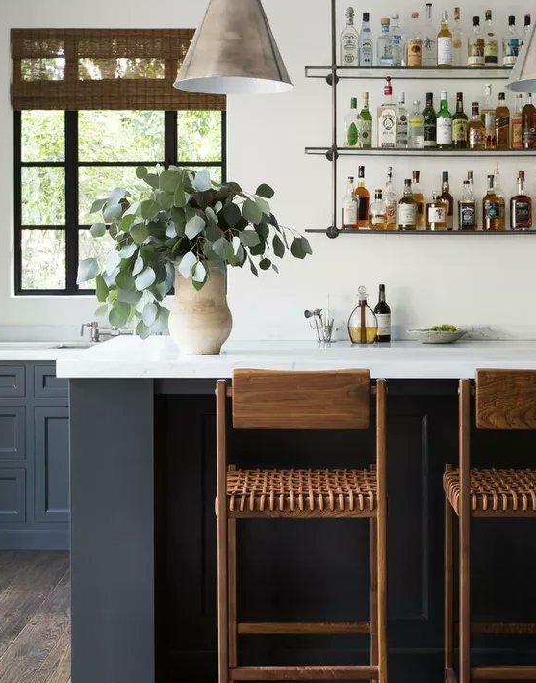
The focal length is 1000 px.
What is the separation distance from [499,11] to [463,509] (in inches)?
120

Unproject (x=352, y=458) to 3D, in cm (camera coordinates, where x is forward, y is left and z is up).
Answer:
(289, -25, -34)

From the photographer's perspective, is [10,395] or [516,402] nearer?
[516,402]

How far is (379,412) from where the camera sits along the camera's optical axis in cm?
241

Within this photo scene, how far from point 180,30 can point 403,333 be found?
1937mm

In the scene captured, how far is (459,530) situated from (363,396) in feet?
1.90

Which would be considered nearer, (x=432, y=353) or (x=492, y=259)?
(x=432, y=353)

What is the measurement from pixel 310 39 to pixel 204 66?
87.8 inches

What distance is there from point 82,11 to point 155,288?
2943 millimetres

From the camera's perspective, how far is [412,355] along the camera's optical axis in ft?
9.21

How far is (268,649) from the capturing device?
9.57ft

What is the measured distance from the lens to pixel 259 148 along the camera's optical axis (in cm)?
470

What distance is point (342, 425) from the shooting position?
7.74 feet

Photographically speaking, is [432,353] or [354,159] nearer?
[432,353]

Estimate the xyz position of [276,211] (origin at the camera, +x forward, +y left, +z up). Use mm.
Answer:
(4715, -41, 612)

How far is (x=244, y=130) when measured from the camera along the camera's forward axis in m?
4.70

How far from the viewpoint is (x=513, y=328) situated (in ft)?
15.5

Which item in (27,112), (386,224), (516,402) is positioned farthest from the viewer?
(27,112)

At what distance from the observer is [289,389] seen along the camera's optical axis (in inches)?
92.8

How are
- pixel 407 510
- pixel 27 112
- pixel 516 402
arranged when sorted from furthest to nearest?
1. pixel 27 112
2. pixel 407 510
3. pixel 516 402

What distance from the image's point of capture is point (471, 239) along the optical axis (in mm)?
4691

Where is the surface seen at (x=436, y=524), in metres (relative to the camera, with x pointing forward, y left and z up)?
(2.88, -0.49, -0.53)

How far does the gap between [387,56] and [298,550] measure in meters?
2.58
